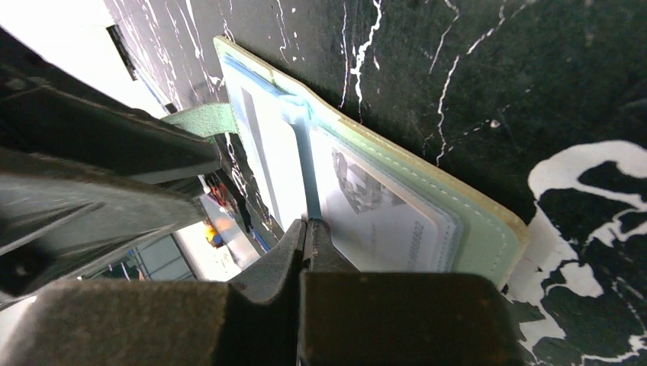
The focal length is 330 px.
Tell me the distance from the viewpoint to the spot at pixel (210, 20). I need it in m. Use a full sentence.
The spot at pixel (210, 20) is at a depth of 0.162 m.
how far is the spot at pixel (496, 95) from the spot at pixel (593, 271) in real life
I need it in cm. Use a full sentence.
From the spot at pixel (593, 271) to the spot at pixel (496, 95) it is 3.9 cm.
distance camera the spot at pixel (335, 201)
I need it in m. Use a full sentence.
The spot at pixel (335, 201) has a depth from the camera of 0.128 m.
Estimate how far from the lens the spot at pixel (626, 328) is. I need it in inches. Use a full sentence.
From the viewpoint of this photo, the spot at pixel (626, 328) is 2.5 in away.
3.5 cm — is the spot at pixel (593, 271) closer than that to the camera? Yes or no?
No
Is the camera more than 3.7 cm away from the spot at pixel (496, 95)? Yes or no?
Yes
